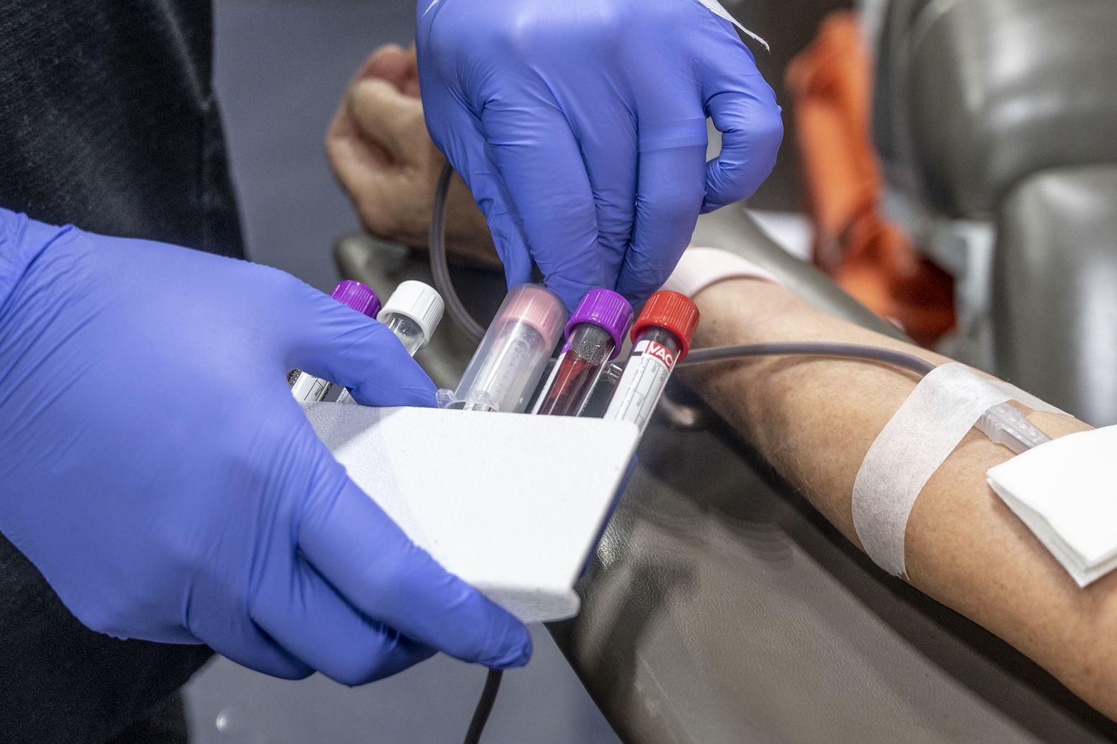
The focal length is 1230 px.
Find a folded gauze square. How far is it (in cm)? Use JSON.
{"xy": [1115, 492], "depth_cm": 33.8}
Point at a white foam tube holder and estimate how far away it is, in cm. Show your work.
Position in the image: (489, 491)
Edges: (302, 405), (602, 529)
Span in pixels = √((602 - 302)² + (529 - 405)²) = 325 px
True span ≈ 9.1 cm
Depth = focal length × true span / span in pixels = 1230 × 9.1 / 325 = 34.4 cm
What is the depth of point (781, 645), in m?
0.377
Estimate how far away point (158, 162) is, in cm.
49.9
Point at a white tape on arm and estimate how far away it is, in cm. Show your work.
Position in the image: (919, 454)
Edges: (859, 539), (977, 374)
Span in pixels = √((977 - 859)² + (539 - 374)²) = 203 px
True span ≈ 6.4 cm
Depth = focal length × true span / span in pixels = 1230 × 6.4 / 203 = 38.8 cm
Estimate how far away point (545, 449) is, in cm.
34.6
